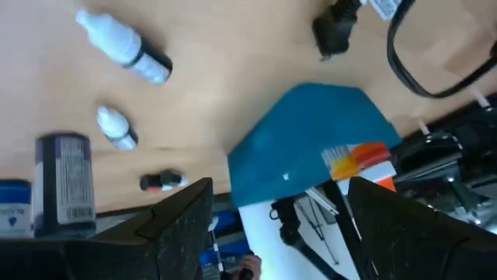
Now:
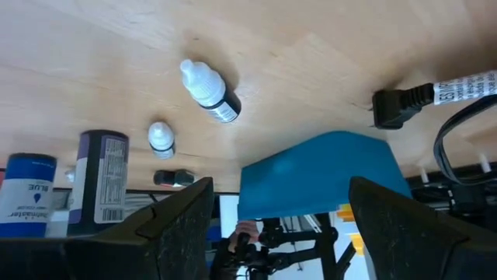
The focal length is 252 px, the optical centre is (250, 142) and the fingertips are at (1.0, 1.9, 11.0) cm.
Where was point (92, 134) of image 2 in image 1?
[46, 138]
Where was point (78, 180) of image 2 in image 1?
[37, 186]
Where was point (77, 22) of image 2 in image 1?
out of view
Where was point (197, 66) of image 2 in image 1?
[98, 16]
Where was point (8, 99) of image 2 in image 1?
out of view
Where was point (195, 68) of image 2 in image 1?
[93, 18]
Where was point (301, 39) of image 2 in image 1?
out of view
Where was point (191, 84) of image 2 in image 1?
[97, 38]
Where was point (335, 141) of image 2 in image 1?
[302, 96]
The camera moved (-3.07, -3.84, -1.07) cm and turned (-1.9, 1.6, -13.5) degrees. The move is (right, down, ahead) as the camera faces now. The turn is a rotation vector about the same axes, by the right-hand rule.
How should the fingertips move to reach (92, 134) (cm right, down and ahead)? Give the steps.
Same point in image 1: (46, 138)
Lens distortion: small
Without the rotation = (46, 138) rotated by (1.9, -1.6, 13.5) degrees = (41, 80)
Shift in y = 80 − 134 = -54 px
Pixels from centre = 80 − 142 = -62 px
Depth = (focal length × move down − pixels from centre × move ahead) / shift = (252 × (-3.84) − (-62) × (-1.07)) / (-54) = (-967.68 − 66.34) / (-54) = -1034.02 / (-54) = 19.1 cm
Right of the camera ≈ -12.1 cm
Down from the camera ≈ -0.7 cm
Offset = (right, down, depth) − fingertips = (-12.1, -0.7, 19.1) − (1.0, 1.9, 11.0) = (-13.1, -2.6, 8.1) cm
Is that point where the fingertips would close? no
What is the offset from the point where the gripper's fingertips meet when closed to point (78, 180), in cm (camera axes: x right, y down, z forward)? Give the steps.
Same point in image 1: (37, 186)
Lens distortion: small
Without the rotation = (37, 186) rotated by (1.9, -1.6, 13.5) degrees = (22, 126)
Shift in x = 22 − 78 = -56 px
Pixels from centre = 22 − 250 = -228 px
Depth = (focal length × move right − pixels from centre × move ahead) / shift = (252 × (-3.07) − (-228) × (-1.07)) / (-56) = (-773.64 − 243.96) / (-56) = -1017.6 / (-56) = 18.2 cm
Right of the camera ≈ -12.6 cm
Down from the camera ≈ 2.8 cm
Offset = (right, down, depth) − fingertips = (-12.6, 2.8, 18.2) − (1.0, 1.9, 11.0) = (-13.6, 0.9, 7.2) cm
Is that point where the fingertips would close? no
